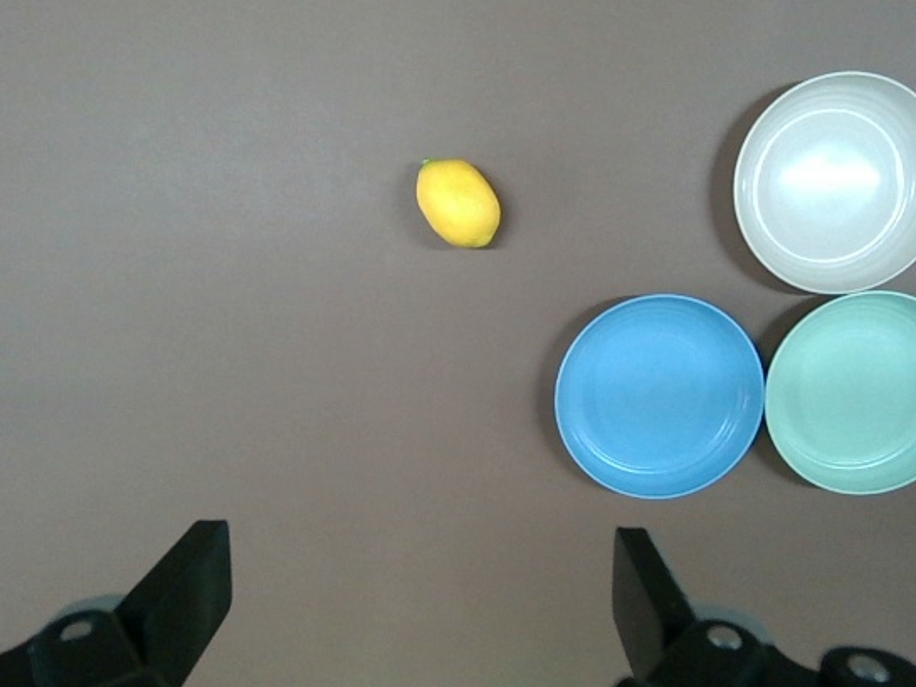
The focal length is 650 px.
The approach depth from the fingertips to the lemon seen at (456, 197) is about 0.401 m.
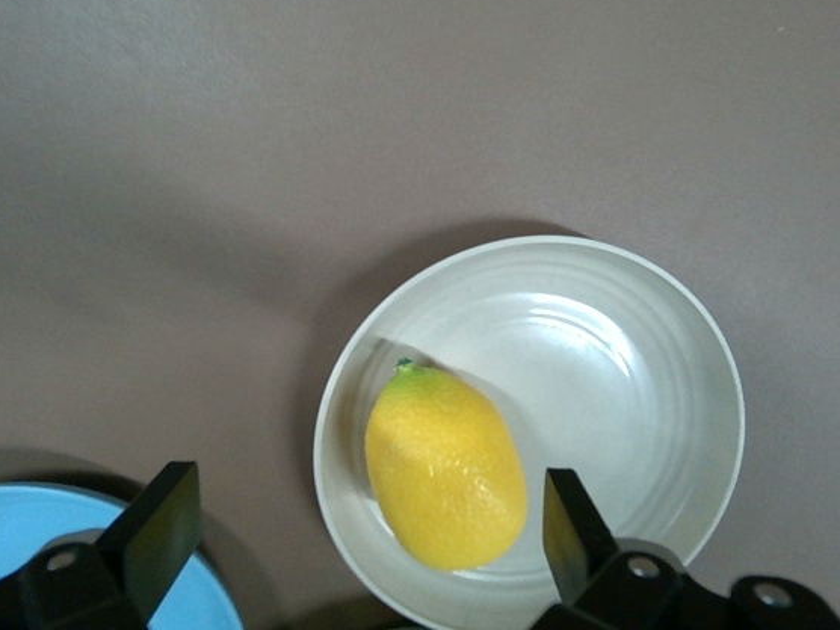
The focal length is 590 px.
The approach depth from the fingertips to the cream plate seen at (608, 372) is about 0.116 m.
